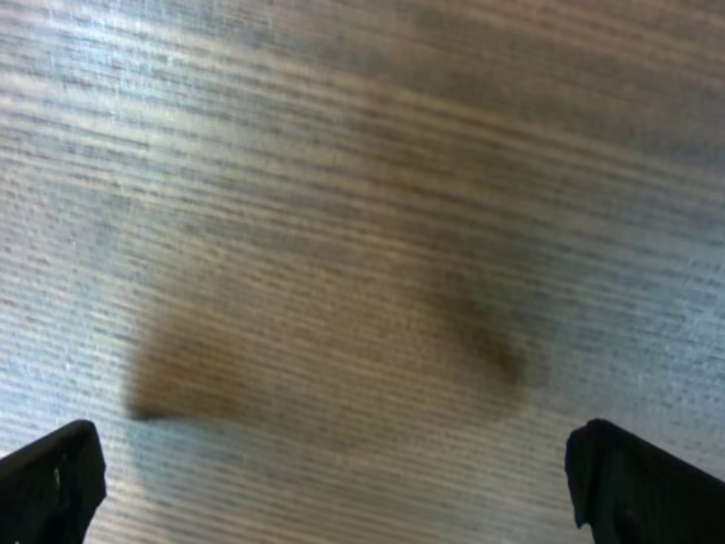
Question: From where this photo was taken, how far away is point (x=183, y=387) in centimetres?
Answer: 11

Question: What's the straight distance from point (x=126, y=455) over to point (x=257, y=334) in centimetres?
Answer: 4

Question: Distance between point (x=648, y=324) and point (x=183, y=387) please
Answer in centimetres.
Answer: 10

